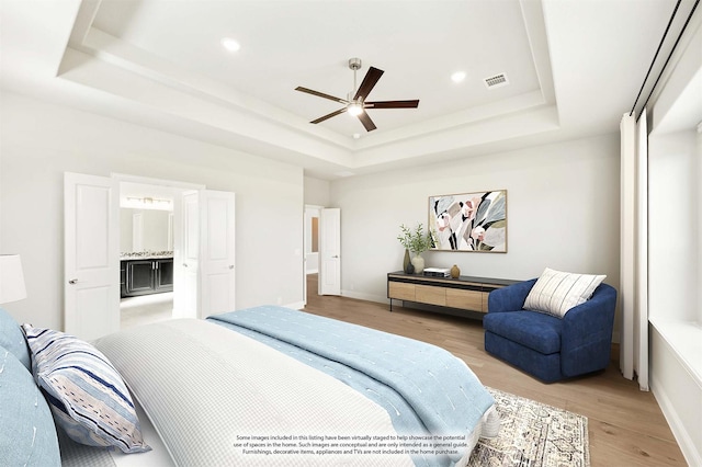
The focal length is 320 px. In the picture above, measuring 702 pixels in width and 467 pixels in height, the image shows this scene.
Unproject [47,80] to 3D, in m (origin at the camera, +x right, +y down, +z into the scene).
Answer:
(-2.54, -1.28, 2.64)

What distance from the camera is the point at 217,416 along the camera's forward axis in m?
1.02

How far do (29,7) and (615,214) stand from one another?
5.55 meters

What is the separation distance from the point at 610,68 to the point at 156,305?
270 inches

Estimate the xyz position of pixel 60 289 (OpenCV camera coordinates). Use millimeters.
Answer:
(-2856, 556, 3107)

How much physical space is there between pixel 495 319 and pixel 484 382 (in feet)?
2.41

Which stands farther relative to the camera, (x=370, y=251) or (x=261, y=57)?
(x=370, y=251)

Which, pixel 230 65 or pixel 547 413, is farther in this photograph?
pixel 230 65

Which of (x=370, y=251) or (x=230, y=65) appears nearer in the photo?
(x=230, y=65)

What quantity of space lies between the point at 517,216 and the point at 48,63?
17.0ft

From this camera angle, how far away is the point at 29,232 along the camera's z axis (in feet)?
9.68

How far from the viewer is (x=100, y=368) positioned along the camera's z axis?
1121mm

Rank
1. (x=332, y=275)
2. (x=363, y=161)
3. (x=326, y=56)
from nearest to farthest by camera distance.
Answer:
(x=326, y=56)
(x=363, y=161)
(x=332, y=275)

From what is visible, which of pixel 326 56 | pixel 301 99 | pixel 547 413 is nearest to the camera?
pixel 547 413

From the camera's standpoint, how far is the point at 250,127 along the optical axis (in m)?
3.97

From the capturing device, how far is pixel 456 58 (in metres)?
2.95

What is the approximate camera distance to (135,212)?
6984mm

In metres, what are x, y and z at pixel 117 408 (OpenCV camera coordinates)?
(-0.77, 0.58, 1.04)

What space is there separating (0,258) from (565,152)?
5.50 meters

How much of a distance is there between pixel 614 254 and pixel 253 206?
4.86m

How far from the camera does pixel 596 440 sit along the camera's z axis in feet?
6.59

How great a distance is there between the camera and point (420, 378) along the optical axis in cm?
152

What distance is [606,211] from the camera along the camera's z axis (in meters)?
3.86
